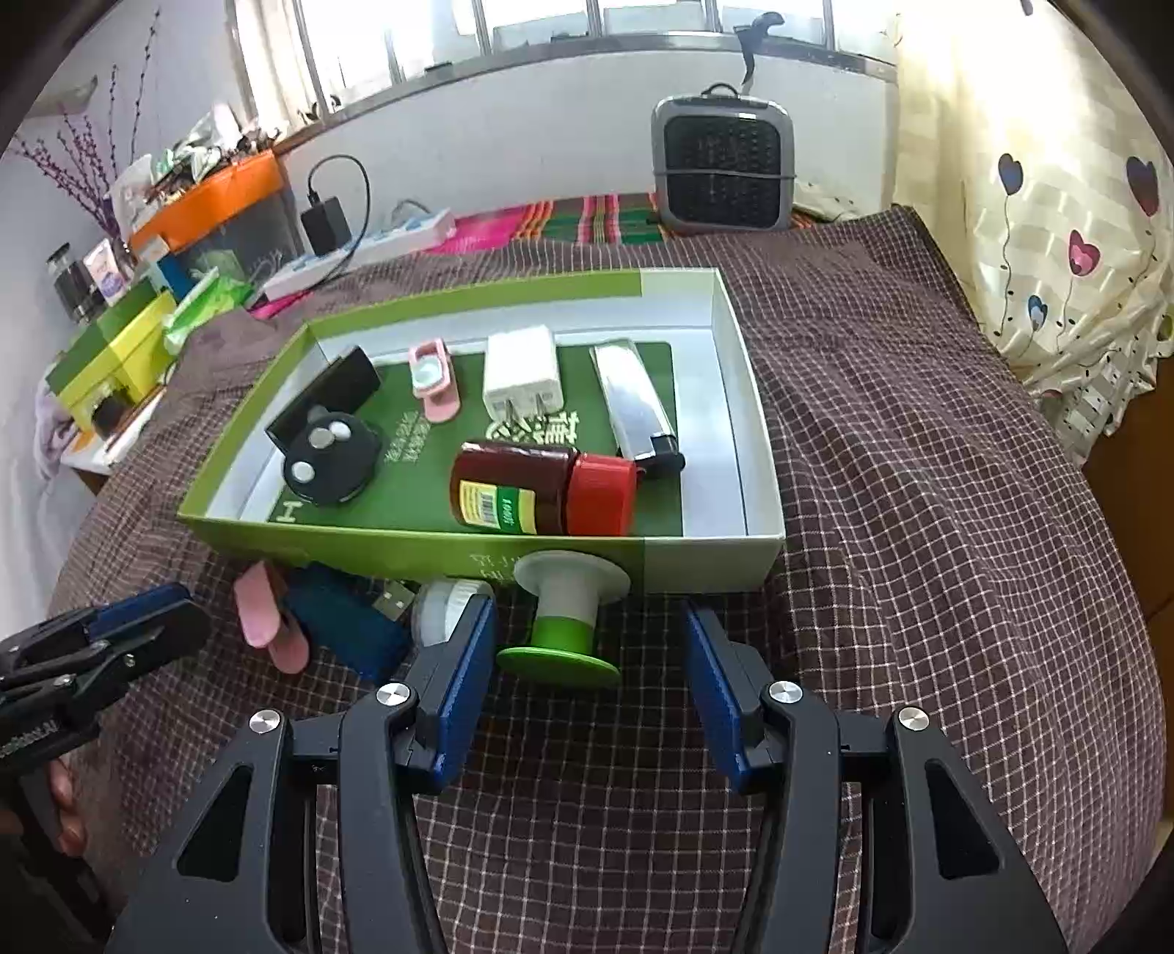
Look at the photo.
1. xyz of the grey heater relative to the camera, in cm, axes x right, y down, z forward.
(11.0, -26.5, 26.8)
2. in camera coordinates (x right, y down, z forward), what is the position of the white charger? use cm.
(-2.4, -4.3, 17.8)
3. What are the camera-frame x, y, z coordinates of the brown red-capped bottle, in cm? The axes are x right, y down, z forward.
(-2.3, -0.1, 13.4)
